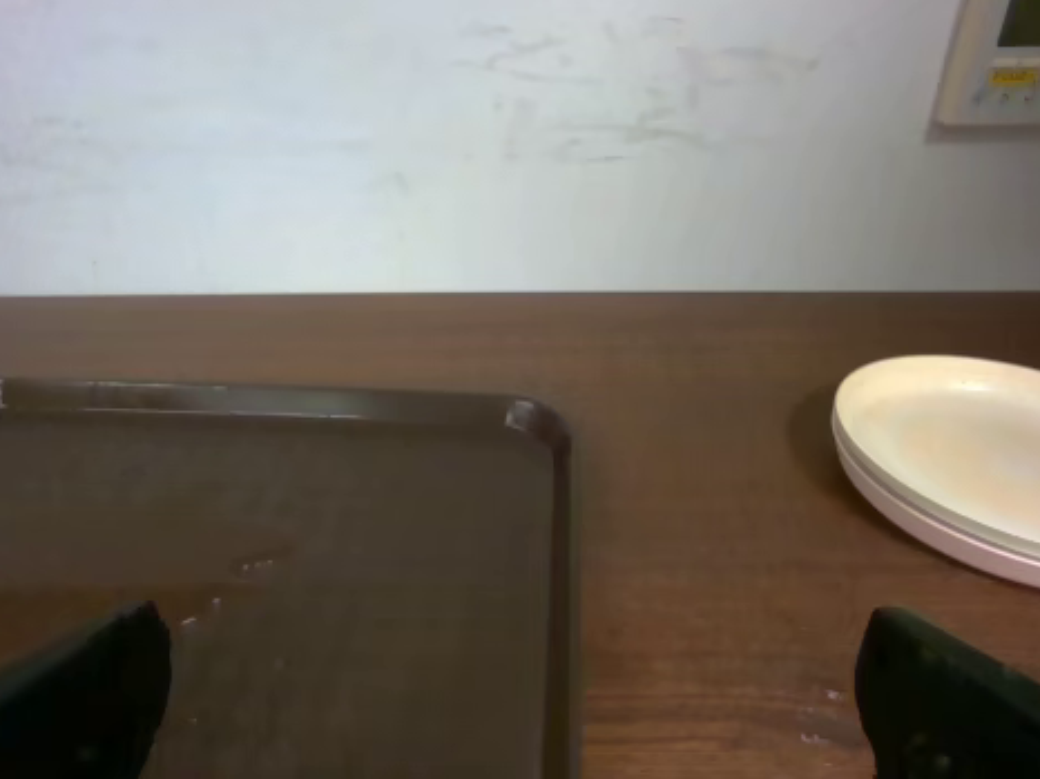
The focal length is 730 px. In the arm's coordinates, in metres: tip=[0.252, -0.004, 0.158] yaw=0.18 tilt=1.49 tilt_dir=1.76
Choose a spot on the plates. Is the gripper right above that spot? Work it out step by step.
Plates: at (1029, 487)
Where the gripper would land: below the image
Error right in the image ≈ 0.278 m
Error up in the image ≈ 0.248 m
Image right, in the arm's axes = (cos(yaw), sin(yaw)) = (cos(0.18), sin(0.18)) = (0.984, 0.179)
Image up, in the arm's axes = (-sin(yaw), cos(yaw)) = (-0.179, 0.984)
Move = error right · image right + error up · image up = 0.278 · (0.984, 0.179) + 0.248 · (-0.179, 0.984) = (0.229, 0.294) m
New position = tip + move = (0.252, -0.004) + (0.229, 0.294) = (0.481, 0.290) m
Length of the move = √(0.229² + 0.294²) = 0.373 m
Lined up (within 0.02 m)? 0.373 ≥ 0.02, so no
